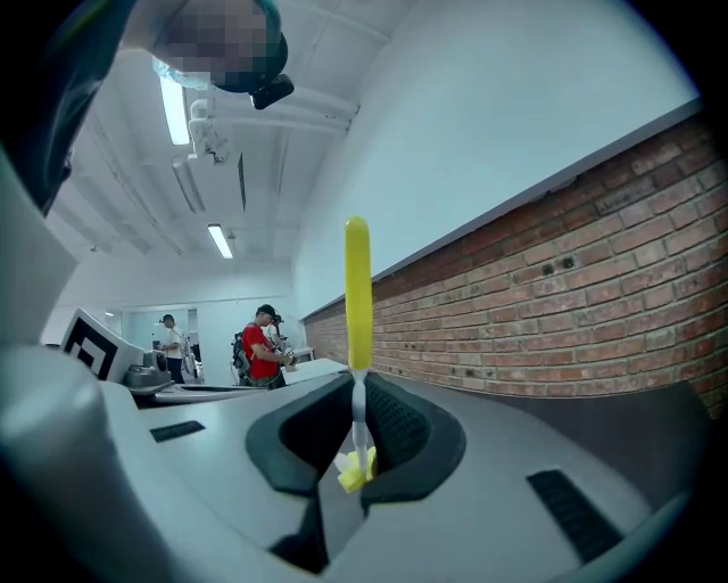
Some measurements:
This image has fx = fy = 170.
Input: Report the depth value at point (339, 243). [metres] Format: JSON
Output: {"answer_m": 1.49}
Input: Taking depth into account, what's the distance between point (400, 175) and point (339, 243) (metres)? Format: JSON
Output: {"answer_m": 0.85}
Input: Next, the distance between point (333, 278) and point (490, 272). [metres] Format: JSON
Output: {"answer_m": 1.34}
